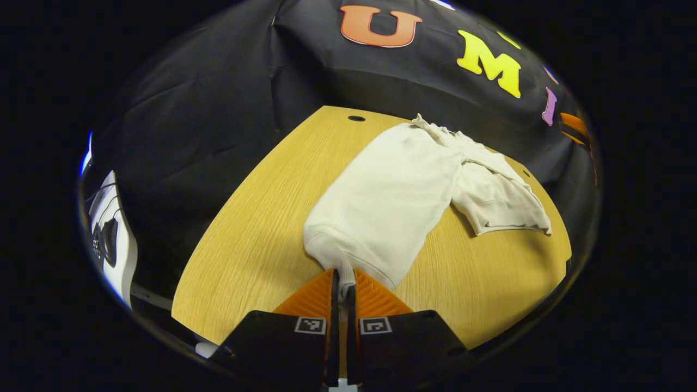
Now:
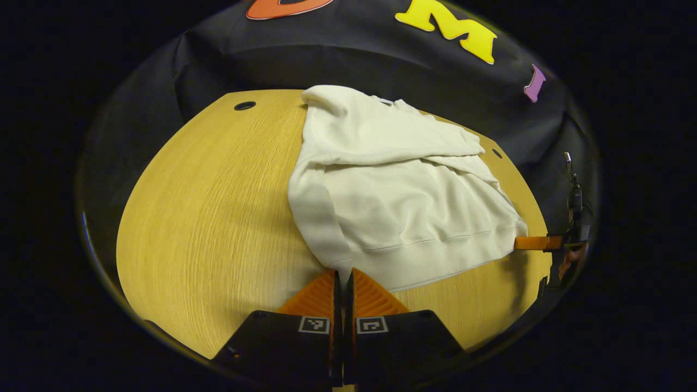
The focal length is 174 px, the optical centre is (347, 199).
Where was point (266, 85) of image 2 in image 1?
[364, 106]
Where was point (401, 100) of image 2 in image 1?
[459, 131]
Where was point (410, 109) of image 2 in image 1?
[467, 139]
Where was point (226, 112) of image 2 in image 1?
[346, 119]
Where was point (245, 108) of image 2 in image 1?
[358, 120]
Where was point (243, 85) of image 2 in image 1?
[340, 101]
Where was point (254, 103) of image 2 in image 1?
[363, 118]
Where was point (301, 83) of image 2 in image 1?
[395, 111]
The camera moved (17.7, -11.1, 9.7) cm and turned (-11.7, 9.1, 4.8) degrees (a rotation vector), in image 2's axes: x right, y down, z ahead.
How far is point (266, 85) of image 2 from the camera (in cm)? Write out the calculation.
In image 1: (364, 106)
Lens distortion: too large to triangulate
Estimated depth: about 37.1 cm
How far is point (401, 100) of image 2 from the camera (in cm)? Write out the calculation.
In image 1: (459, 131)
Lens distortion: too large to triangulate
Estimated depth: about 42.0 cm
